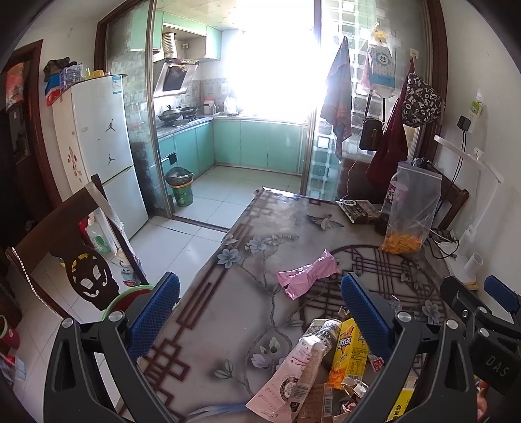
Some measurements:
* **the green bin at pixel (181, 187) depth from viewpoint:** 1.9 m
